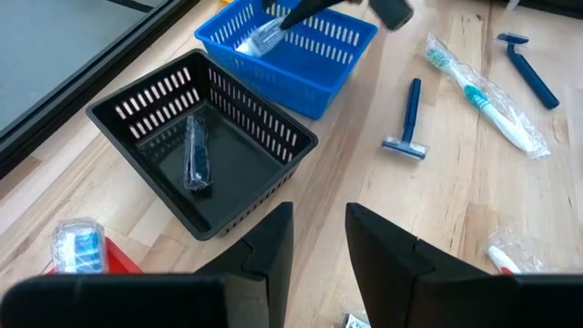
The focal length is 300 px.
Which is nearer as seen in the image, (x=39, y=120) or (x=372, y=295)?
(x=372, y=295)

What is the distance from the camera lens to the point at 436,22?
0.409 m

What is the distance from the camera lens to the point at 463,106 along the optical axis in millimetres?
325

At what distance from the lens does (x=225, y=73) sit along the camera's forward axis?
26.1cm

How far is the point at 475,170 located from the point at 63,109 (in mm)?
410

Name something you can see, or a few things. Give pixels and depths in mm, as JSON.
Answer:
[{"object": "black bin", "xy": [239, 210], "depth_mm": 201}]

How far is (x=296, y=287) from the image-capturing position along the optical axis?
0.221m

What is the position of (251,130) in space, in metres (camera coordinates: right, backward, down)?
(-0.040, -0.281, -0.034)

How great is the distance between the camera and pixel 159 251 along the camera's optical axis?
0.756ft

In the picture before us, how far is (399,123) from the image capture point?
30.9 centimetres

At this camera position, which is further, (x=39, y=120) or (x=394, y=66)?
(x=394, y=66)

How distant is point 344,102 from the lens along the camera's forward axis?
321 mm

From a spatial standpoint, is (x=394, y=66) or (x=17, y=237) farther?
(x=394, y=66)

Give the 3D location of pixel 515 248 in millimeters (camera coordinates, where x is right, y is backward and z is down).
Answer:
(184, -243, 68)

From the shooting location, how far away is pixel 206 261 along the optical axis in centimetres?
22.8

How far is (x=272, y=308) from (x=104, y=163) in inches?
10.48

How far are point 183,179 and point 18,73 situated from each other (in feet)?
6.107

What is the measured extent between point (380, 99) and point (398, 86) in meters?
0.034
